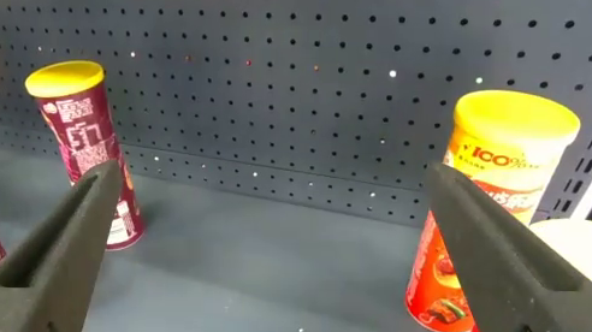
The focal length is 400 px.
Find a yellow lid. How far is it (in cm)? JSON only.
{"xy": [64, 78], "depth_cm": 34.7}
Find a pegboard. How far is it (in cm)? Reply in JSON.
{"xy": [291, 72], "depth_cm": 40.3}
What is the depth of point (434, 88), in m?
0.361
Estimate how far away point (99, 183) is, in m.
0.107
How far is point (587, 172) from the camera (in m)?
0.355
